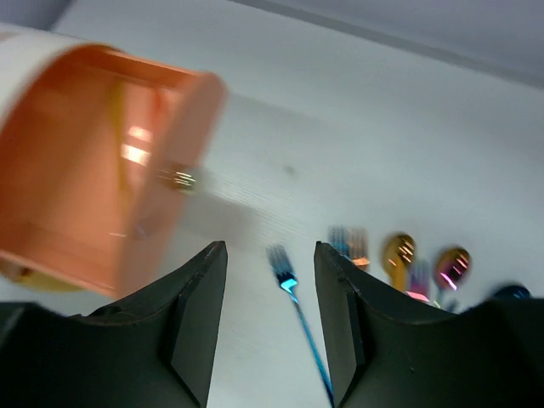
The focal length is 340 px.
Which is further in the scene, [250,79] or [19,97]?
[250,79]

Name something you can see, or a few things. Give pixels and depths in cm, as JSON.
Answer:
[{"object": "slim metallic-blue fork", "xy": [285, 277], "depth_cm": 41.3}]

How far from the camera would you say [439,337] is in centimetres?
4.4

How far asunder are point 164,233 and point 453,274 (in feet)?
1.102

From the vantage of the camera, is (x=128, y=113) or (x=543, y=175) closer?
(x=128, y=113)

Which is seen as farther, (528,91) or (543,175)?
(528,91)

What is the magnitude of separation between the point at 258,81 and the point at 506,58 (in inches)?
14.88

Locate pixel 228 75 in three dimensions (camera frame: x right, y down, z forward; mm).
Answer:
(-62, -195, 511)

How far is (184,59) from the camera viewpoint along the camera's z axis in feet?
1.722

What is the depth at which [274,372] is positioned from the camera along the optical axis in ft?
1.254

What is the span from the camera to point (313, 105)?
48.7cm

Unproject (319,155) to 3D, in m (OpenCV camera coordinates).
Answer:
(0.069, -0.064, 0.462)

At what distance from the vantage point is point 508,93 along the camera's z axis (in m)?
0.478

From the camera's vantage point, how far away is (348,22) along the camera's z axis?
21.09 inches

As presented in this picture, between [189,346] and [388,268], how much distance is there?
0.365 m

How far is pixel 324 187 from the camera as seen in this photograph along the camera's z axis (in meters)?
0.448

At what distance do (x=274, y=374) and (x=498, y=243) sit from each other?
31.7 centimetres

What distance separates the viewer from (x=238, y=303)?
0.408m
